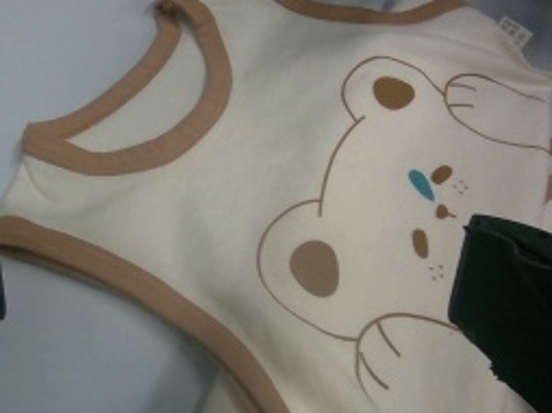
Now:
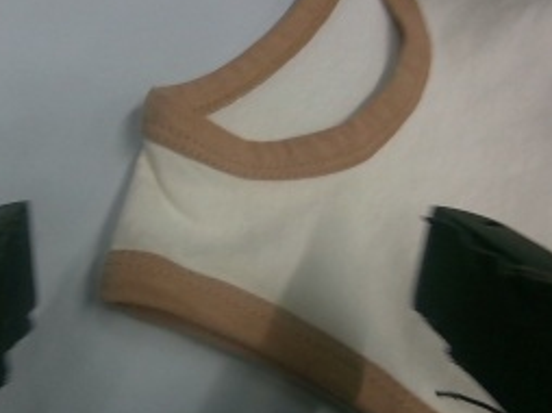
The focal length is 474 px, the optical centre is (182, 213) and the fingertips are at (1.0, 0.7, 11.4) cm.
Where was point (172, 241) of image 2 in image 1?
[35, 211]
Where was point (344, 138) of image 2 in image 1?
[157, 147]
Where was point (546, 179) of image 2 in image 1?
[293, 165]
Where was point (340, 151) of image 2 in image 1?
[154, 155]
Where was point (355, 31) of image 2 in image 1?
[180, 78]
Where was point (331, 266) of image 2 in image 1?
[139, 223]
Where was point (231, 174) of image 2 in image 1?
[79, 173]
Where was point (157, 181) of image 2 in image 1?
[30, 178]
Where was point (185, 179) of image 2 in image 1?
[48, 176]
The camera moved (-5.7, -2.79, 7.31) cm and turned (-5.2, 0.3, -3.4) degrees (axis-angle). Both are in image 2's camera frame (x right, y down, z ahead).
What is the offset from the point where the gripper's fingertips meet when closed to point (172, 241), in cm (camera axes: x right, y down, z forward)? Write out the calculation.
Same point in image 1: (35, 211)
Lens distortion: small
With the camera's turn undone = (35, 211) rotated by (5.2, -0.3, 3.4) degrees = (33, 159)
Parallax in x = 33 - 172 = -139 px
Pixels from centre = 33 - 182 = -149 px
Depth = (focal length × move right - pixels from centre × move ahead) / parallax = (474 × (-5.7) - (-149) × 7.31) / (-139) = (-2701.8 - (-1089.19)) / (-139) = -1612.61 / (-139) = 11.6 cm
Right of the camera = (x - centre x) × depth / focal length = (172 - 182) × 11.6 / 474 = -0.2 cm
Down from the camera = (y - centre y) × depth / focal length = (241 - 213) × 11.6 / 474 = 0.7 cm
Offset = (right, down, depth) - fingertips = (-0.2, 0.7, 11.6) - (1.0, 0.7, 11.4) = (-1.2, 0.0, 0.2) cm
If I closed now, would that point be between the fingertips? yes
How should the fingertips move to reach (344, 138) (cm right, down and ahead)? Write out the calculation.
Same point in image 1: (157, 147)
Lens distortion: small
With the camera's turn undone = (157, 147) rotated by (5.2, -0.3, 3.4) degrees = (159, 101)
Parallax in x = 159 - 344 = -185 px
Pixels from centre = 159 - 182 = -23 px
Depth = (focal length × move right - pixels from centre × move ahead) / parallax = (474 × (-5.7) - (-23) × 7.31) / (-185) = (-2701.8 - (-168.13)) / (-185) = -2533.67 / (-185) = 13.7 cm
Right of the camera = (x - centre x) × depth / focal length = (344 - 182) × 13.7 / 474 = 4.7 cm
Down from the camera = (y - centre y) × depth / focal length = (138 - 213) × 13.7 / 474 = -2.2 cm
Offset = (right, down, depth) - fingertips = (4.7, -2.2, 13.7) - (1.0, 0.7, 11.4) = (3.7, -2.9, 2.3) cm
If I closed now, would that point be between the fingertips? no
